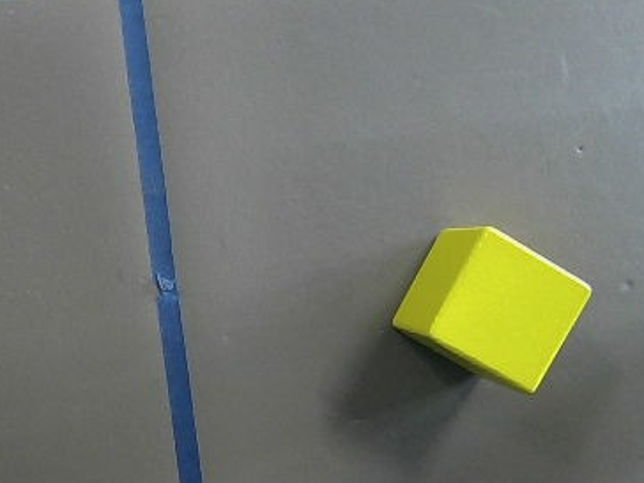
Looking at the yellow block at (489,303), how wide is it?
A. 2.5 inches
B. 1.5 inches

A

